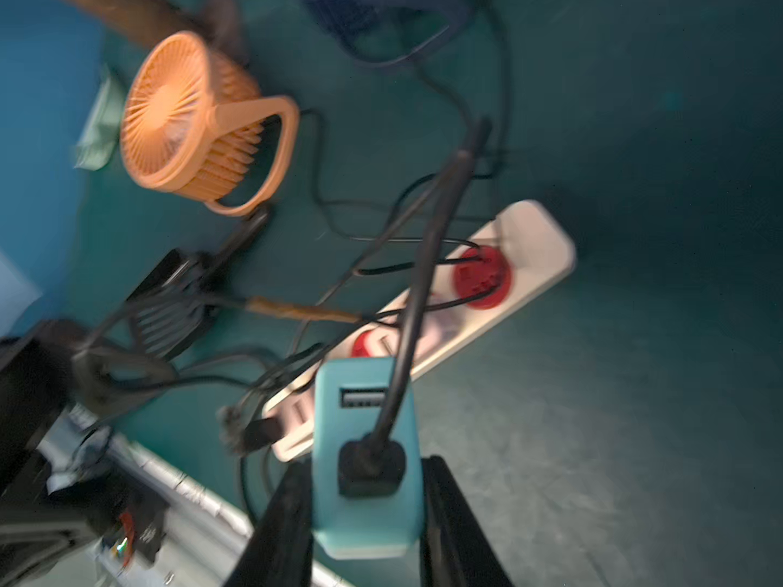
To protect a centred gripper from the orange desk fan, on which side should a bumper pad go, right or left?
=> left
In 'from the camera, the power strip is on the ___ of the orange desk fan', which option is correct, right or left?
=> right
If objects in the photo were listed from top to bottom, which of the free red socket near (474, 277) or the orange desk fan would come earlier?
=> the orange desk fan
